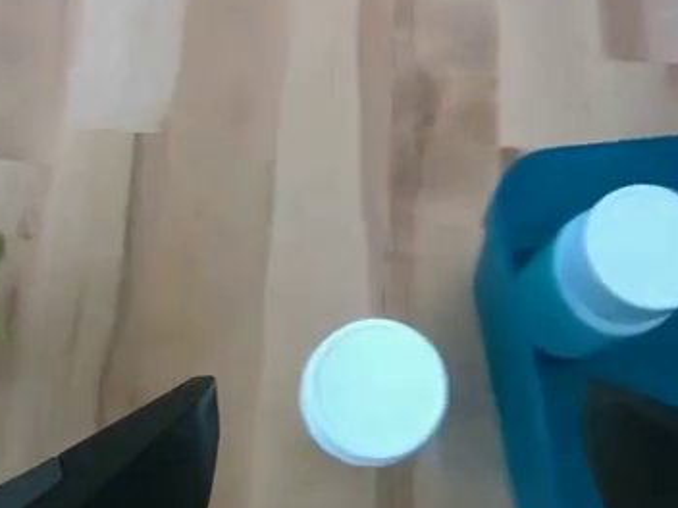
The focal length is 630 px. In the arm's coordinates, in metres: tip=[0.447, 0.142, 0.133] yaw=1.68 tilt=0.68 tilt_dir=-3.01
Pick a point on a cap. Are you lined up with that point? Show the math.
Cap: pixel (372, 399)
Where the gripper would land if lowered vertically: (392, 435)
Gap right in the image ≈ -0.005 m
Gap up in the image ≈ 0.009 m
Image right, in the arm's axes = (cos(yaw), sin(yaw)) = (cos(1.68), sin(1.68)) = (-0.109, 0.994)
Image up, in the arm's axes = (-sin(yaw), cos(yaw)) = (-0.994, -0.109)
Move = gap right × image right + gap up × image up = -0.005 × (-0.109, 0.994) + 0.009 × (-0.994, -0.109) = (-0.008, -0.006) m
Target = tip + move = (0.447, 0.142) + (-0.008, -0.006) = (0.439, 0.136) m
Distance to move = √((-0.008)² + (-0.006)²) = 0.010 m
Lined up (within 0.02 m)? 0.010 < 0.02, so yes
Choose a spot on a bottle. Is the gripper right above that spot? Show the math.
Bottle: pixel (625, 268)
Where the gripper would land if lowered vertically: (392, 435)
Gap right in the image ≈ 0.062 m
Gap up in the image ≈ 0.042 m
Image right, in the arm's axes = (cos(yaw), sin(yaw)) = (cos(1.68), sin(1.68)) = (-0.109, 0.994)
Image up, in the arm's axes = (-sin(yaw), cos(yaw)) = (-0.994, -0.109)
Move = gap right × image right + gap up × image up = 0.062 × (-0.109, 0.994) + 0.042 × (-0.994, -0.109) = (-0.049, 0.057) m
Target = tip + move = (0.447, 0.142) + (-0.049, 0.057) = (0.398, 0.199) m
Distance to move = √((-0.049)² + 0.057²) = 0.075 m
Lined up (within 0.02 m)? 0.075 ≥ 0.02, so no
